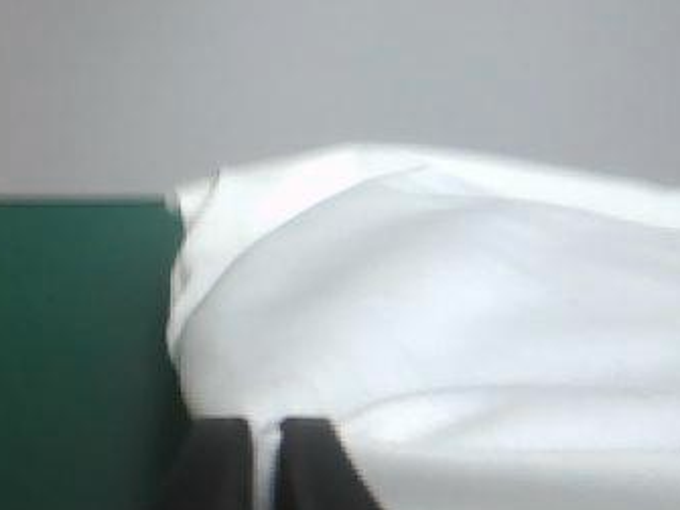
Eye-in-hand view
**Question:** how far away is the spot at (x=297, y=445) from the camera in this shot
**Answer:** ~4.2 in

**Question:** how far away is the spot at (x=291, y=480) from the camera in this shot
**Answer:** ~3.9 in

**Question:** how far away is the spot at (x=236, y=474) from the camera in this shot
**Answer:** ~4.0 in

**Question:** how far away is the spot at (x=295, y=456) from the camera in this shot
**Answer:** ~4.1 in

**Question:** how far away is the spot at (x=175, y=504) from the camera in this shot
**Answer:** ~3.7 in

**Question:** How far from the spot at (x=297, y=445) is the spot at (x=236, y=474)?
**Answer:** ~0.3 in

